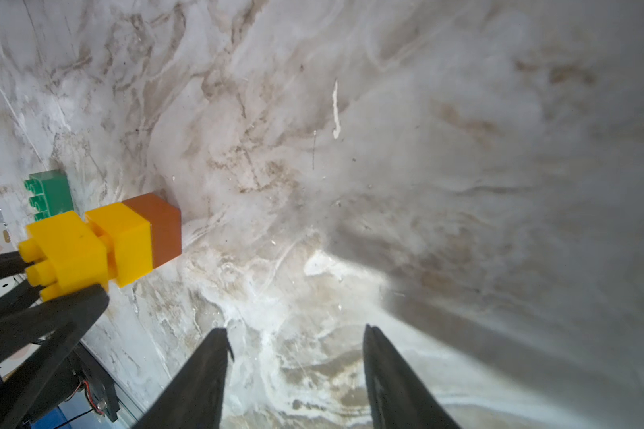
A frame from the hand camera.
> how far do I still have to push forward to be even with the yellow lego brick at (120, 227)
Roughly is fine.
5 cm
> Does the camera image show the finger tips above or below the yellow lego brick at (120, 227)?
below
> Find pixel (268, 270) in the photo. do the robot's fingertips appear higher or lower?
lower
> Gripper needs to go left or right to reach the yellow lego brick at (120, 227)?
left
